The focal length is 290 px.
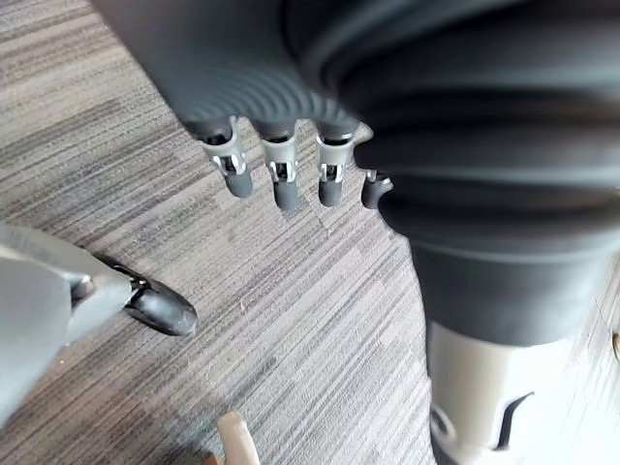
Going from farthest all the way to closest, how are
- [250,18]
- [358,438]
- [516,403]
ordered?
[358,438]
[516,403]
[250,18]

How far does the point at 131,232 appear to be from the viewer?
0.49 m

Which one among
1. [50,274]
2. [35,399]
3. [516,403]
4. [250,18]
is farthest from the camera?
[35,399]

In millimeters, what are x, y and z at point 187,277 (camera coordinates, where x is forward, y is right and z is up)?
(524, -234, -64)

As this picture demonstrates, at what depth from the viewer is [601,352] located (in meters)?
1.31

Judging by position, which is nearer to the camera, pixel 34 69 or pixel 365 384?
pixel 34 69

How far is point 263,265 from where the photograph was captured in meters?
0.59

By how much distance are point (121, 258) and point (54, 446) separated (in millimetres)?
281

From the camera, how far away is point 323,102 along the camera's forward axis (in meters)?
0.08

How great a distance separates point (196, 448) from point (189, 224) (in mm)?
385

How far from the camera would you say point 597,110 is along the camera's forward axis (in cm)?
3.8

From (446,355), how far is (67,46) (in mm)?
694

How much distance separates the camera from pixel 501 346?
5.7 cm

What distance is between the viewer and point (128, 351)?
18.50 inches

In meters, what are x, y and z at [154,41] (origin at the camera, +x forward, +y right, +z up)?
(0.064, -0.036, 0.044)

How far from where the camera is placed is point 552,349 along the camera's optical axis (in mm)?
64

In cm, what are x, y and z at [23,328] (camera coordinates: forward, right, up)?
(16.7, -17.0, -5.0)

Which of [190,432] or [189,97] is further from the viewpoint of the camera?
[190,432]

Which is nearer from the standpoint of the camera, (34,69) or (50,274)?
(50,274)

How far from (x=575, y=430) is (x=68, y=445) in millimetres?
1603

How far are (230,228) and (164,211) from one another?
0.381ft

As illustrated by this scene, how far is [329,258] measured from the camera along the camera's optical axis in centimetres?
67.0

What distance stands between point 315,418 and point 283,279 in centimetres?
29.3
